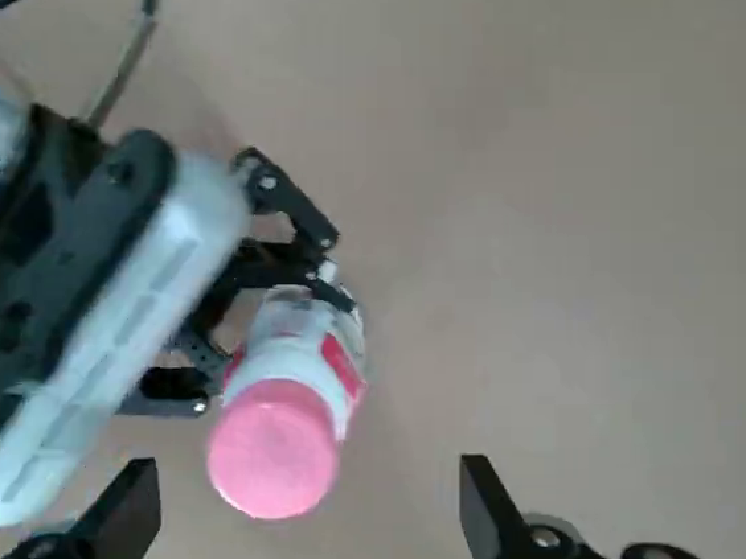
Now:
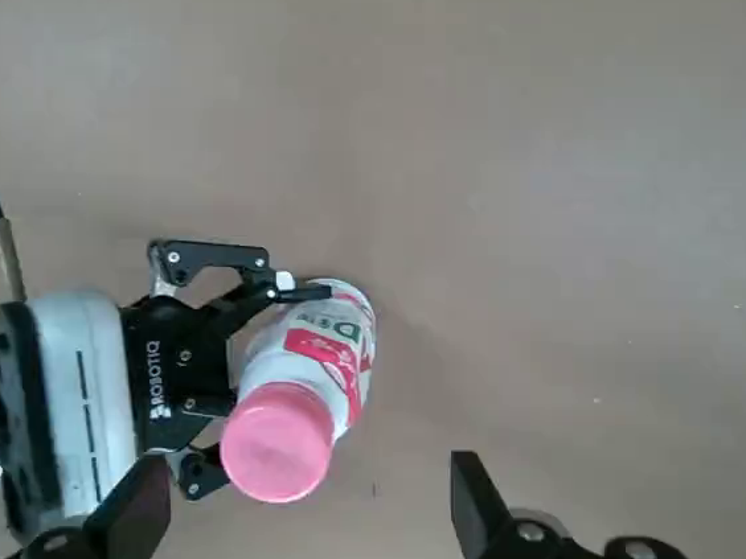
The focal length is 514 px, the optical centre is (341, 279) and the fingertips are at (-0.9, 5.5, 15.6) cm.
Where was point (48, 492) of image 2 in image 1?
[47, 362]
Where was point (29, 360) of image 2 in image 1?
[141, 214]
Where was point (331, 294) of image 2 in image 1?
[350, 310]
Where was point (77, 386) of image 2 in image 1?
[154, 272]
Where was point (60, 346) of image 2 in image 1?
[177, 223]
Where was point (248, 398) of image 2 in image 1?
[269, 385]
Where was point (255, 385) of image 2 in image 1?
[281, 373]
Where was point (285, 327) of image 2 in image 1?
[318, 324]
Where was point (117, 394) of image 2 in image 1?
[180, 304]
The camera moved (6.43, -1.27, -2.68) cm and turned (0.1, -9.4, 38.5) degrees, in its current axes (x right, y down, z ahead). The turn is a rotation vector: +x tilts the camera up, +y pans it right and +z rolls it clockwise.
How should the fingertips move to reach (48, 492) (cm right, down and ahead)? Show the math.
Match in image 1: (47, 362)
Lens distortion: small
Without the rotation = (47, 362) rotated by (-0.1, 9.4, -38.5) degrees = (250, 486)
Shift in x = 250 − 48 = 202 px
Pixels from centre = 250 − 341 = -91 px
Depth = (focal length × move right − pixels from centre × move ahead) / shift = (514 × 6.43 − (-91) × (-2.68)) / 202 = (3305.02 − 243.88) / 202 = 3061.14 / 202 = 15.2 cm
Right of the camera ≈ -8.8 cm
Down from the camera ≈ 6.4 cm
From the fingertips = (right, down, depth) − fingertips = (-8.8, 6.4, 15.2) − (-0.9, 5.5, 15.6) = (-7.9, 0.9, -0.4) cm
Between the fingers? no
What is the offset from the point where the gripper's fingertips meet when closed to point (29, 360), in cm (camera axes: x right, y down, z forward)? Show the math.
Match in image 1: (141, 214)
Lens distortion: small
Without the rotation = (141, 214) rotated by (-0.1, 9.4, -38.5) degrees = (231, 323)
Shift in x = 231 − 29 = 202 px
Pixels from centre = 231 − 341 = -110 px
Depth = (focal length × move right − pixels from centre × move ahead) / shift = (514 × 6.43 − (-110) × (-2.68)) / 202 = (3305.02 − 294.8) / 202 = 3010.22 / 202 = 14.9 cm
Right of the camera = (x − centre x) × depth / focal length = (29 − 341) × 14.9 / 514 = -9.0 cm
Down from the camera = (y − centre y) × depth / focal length = (360 − 279) × 14.9 / 514 = 2.3 cm
From the fingertips = (right, down, depth) − fingertips = (-9.0, 2.3, 14.9) − (-0.9, 5.5, 15.6) = (-8.1, -3.2, -0.7) cm
Between the fingers? no
